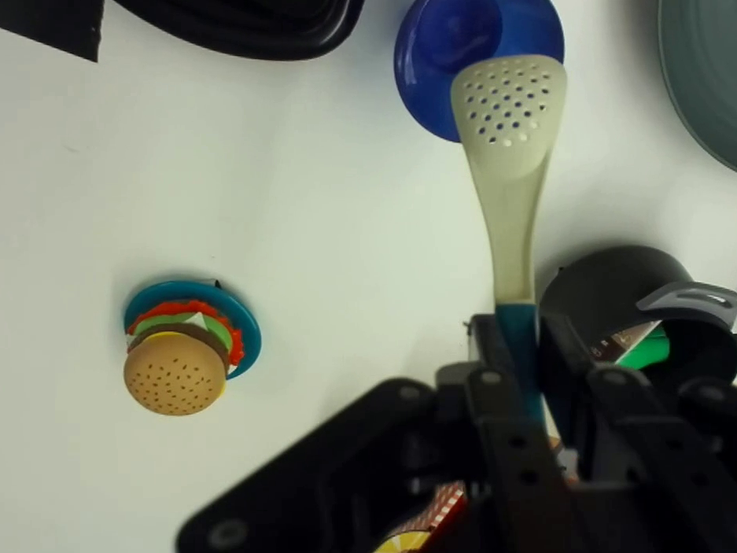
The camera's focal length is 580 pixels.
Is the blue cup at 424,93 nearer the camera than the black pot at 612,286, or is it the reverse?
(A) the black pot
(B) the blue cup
B
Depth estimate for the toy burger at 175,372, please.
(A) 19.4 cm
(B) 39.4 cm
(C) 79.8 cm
B
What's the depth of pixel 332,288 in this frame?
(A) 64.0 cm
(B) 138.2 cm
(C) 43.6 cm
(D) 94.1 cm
C
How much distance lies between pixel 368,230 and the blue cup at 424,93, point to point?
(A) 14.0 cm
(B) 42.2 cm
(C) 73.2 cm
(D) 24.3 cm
A
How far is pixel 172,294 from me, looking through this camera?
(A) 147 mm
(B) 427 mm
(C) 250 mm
B
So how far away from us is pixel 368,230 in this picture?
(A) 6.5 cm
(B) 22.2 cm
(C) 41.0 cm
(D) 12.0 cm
C
